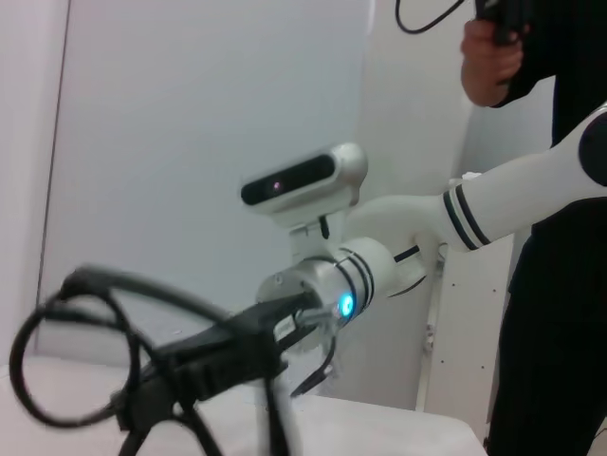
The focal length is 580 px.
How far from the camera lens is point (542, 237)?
959 millimetres

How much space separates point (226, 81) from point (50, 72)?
229mm

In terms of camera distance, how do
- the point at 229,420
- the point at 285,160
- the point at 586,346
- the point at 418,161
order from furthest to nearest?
the point at 418,161 > the point at 586,346 > the point at 285,160 > the point at 229,420

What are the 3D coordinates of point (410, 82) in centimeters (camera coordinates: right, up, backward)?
(32.7, 43.2, -169.0)

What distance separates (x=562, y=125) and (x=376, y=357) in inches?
44.03

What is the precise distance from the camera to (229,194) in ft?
2.521

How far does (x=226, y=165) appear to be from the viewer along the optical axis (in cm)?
76.7

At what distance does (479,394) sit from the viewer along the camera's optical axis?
1.763 metres

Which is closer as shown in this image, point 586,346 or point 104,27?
point 104,27

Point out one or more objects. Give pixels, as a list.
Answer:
- glasses [57, 365]

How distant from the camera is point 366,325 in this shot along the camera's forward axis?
1.832 m

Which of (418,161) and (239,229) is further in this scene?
(418,161)

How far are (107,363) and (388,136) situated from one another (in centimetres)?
115.3

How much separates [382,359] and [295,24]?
51.72 inches

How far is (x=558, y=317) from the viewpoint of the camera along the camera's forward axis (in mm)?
944

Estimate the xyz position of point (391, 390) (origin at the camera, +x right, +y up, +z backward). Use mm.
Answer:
(298, -512, -1852)

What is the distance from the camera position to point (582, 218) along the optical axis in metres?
0.894

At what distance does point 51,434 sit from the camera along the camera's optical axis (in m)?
0.559
